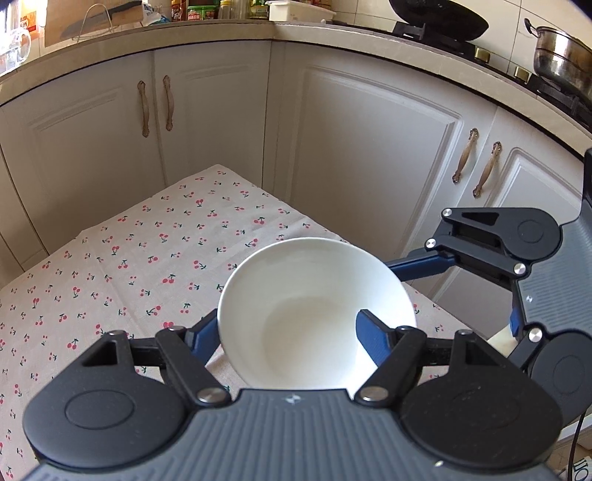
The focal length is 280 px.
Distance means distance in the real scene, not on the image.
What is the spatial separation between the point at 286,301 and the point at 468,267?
0.119m

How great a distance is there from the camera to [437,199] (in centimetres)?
61.2

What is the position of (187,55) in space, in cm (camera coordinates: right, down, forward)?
(-25.1, -45.9, 50.1)

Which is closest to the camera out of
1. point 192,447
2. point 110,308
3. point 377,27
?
point 192,447

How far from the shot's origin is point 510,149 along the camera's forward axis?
16.29 inches

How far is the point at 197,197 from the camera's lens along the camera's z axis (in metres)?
0.421

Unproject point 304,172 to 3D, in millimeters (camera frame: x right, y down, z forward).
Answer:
(37, -245, 871)

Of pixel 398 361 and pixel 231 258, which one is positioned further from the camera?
pixel 231 258

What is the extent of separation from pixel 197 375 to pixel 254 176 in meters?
0.964

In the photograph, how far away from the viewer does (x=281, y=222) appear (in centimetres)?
39.6

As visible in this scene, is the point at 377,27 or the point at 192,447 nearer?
the point at 192,447

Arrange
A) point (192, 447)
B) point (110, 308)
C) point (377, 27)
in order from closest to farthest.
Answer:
1. point (192, 447)
2. point (110, 308)
3. point (377, 27)

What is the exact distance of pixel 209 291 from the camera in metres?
0.305

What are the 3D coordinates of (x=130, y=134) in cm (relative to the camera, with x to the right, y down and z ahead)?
(-38.1, -26.8, 52.7)

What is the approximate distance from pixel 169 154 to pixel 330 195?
496 mm

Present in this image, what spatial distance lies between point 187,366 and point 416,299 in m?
0.311

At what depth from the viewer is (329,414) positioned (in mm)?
49

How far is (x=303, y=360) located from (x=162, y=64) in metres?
0.651

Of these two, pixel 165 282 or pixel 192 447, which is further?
pixel 165 282

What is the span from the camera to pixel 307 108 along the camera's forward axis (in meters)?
0.728

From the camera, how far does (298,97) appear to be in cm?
72.4

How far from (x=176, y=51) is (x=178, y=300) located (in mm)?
562

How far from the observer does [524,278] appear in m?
0.106
